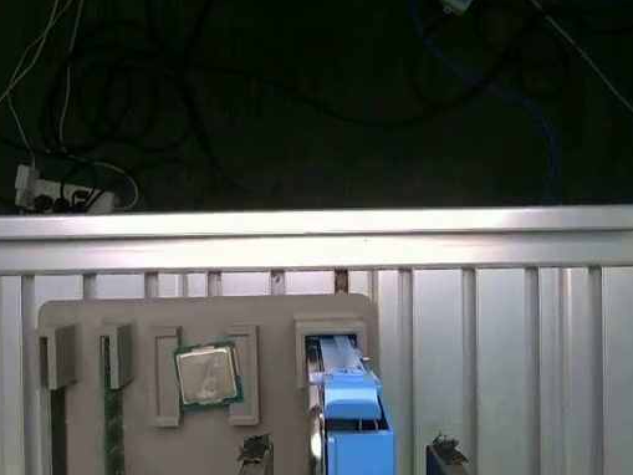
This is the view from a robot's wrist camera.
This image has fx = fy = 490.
1. Which one is closer up, the processor chip at (209, 376) or the point at (547, 189)?
processor chip at (209, 376)
2. Which one is closer up, the disk at (352, 456) or the holder tray at (280, 318)?
disk
3. Which one is closer up, the point at (153, 112) or the point at (245, 229)?
point at (245, 229)
